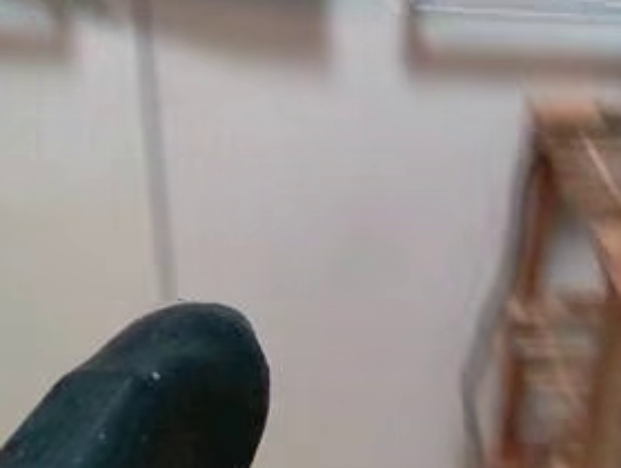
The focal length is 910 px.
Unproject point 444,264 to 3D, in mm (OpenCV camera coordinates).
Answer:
(116, 26, 787)

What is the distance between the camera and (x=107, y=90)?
28.45 inches

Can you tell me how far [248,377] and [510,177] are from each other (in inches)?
26.40

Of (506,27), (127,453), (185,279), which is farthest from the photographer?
(185,279)

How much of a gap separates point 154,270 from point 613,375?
1.390ft

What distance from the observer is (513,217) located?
761mm

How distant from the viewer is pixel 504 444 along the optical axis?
0.856m

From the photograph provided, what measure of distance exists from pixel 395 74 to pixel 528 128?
0.114m

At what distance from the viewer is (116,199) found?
2.516ft

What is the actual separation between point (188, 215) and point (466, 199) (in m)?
0.228

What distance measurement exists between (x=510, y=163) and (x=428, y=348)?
0.198m

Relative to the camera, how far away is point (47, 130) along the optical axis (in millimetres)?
740

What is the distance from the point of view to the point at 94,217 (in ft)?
2.545

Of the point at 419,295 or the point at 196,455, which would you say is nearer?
the point at 196,455

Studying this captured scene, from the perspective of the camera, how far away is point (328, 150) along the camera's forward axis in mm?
736

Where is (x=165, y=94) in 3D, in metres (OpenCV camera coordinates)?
(-0.106, -0.105, 0.722)

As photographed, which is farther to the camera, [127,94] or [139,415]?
[127,94]

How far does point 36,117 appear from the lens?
735 mm

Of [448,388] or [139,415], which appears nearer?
[139,415]

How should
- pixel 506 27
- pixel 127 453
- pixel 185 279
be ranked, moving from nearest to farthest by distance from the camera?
pixel 127 453 → pixel 506 27 → pixel 185 279

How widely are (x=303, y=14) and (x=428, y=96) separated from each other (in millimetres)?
113

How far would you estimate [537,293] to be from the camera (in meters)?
0.768

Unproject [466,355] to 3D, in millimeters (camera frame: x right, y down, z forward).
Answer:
(145, 113, 835)
